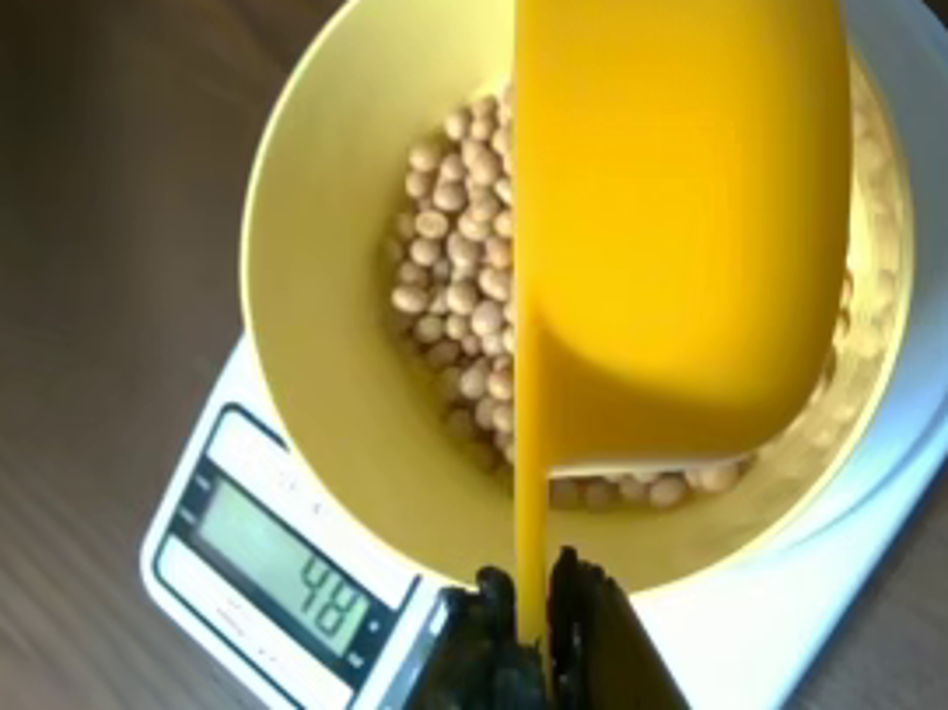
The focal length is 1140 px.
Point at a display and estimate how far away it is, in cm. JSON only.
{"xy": [243, 529], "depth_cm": 28.4}
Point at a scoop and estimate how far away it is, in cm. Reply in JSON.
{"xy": [676, 75], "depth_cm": 9.8}
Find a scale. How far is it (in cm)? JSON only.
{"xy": [302, 603], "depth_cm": 27.7}
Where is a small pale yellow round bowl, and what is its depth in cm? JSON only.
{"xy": [414, 50], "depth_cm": 22.1}
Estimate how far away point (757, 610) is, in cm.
22.9
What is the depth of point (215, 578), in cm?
28.8
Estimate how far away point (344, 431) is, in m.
0.21
